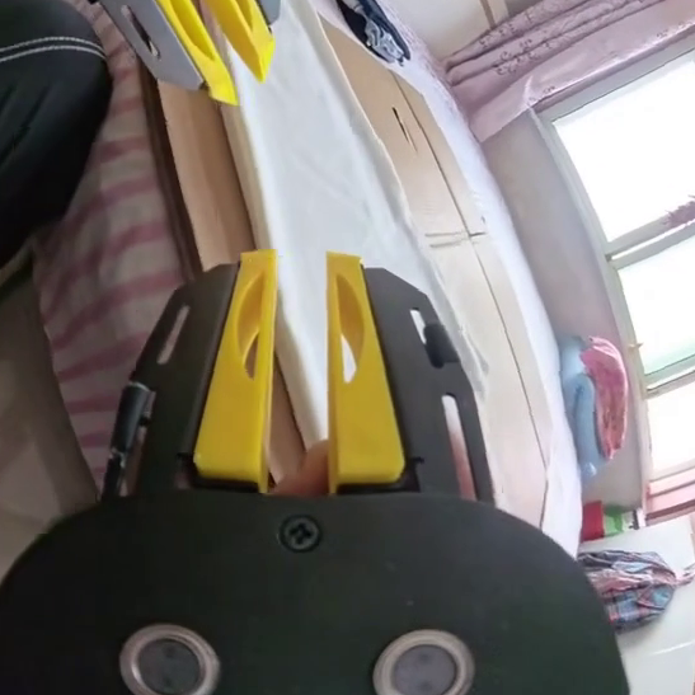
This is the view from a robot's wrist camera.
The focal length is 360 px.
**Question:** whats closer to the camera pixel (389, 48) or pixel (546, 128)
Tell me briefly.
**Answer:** Pixel (389, 48), it seems.

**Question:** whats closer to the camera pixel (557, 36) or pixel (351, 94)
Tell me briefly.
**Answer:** Pixel (351, 94), it seems.

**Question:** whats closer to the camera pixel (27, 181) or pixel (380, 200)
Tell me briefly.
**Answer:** Pixel (27, 181), it seems.

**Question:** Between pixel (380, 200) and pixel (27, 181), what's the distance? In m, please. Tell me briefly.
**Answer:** It's about 0.498 m.

